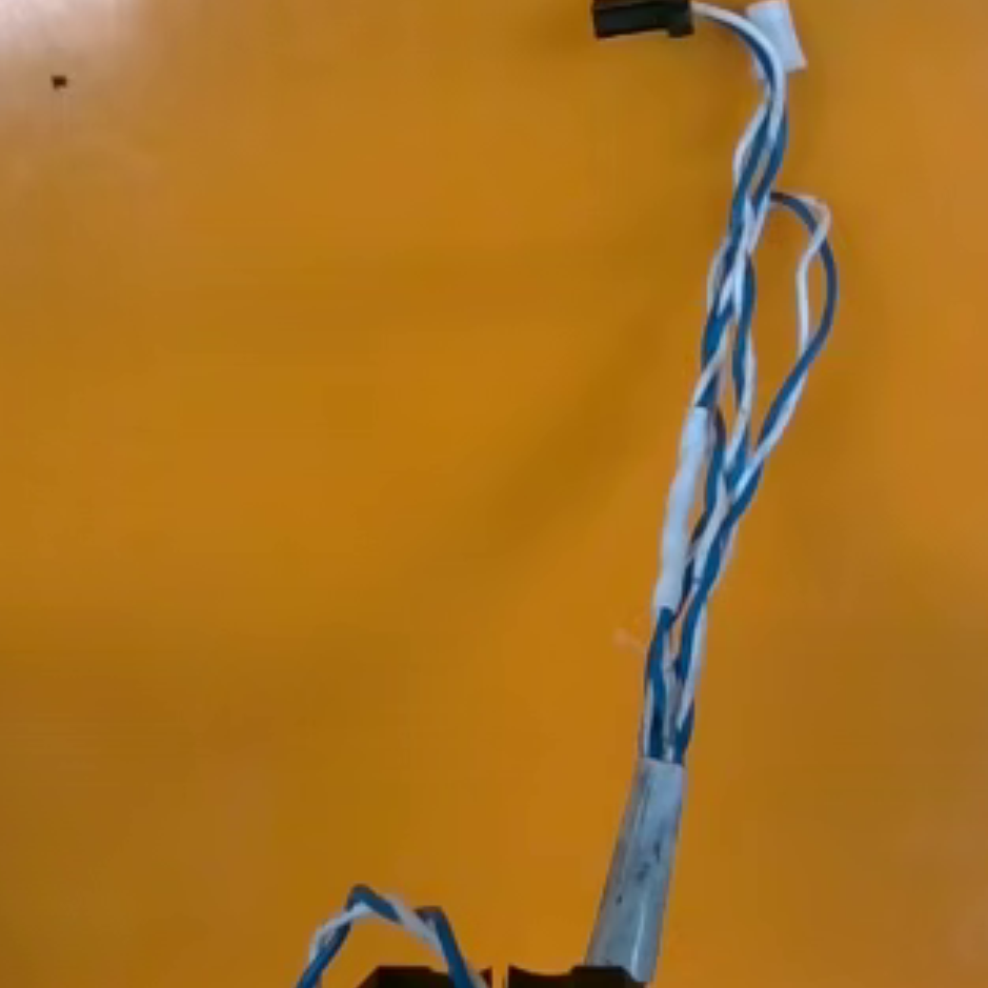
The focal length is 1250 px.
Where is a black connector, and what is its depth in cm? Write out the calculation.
Pixel: (645, 14)
Edge pixels: (591, 8), (688, 4)
Size in pixels = √((688 − 591)² + (8 − 4)²) = 97 px
Actual size ≈ 1.1 cm
Depth = focal length × actual size / size in pixels = 1250 × 1.1 / 97 = 14.2 cm
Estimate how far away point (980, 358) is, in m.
0.150
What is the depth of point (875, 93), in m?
0.142
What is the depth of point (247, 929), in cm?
18.3
